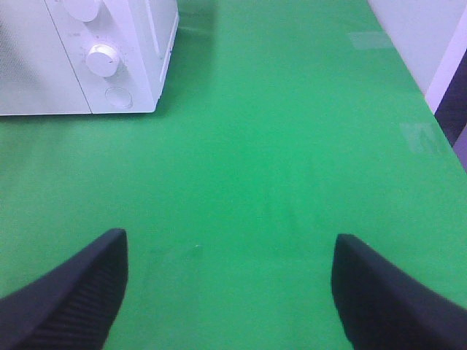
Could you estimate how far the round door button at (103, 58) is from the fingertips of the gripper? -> Around 38.4 centimetres, I'd say.
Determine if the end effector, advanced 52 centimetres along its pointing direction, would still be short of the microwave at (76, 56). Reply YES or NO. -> NO
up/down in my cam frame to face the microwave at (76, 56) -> Up, as the camera sees it.
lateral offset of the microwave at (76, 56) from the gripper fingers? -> 18.5 centimetres to the left, approximately.
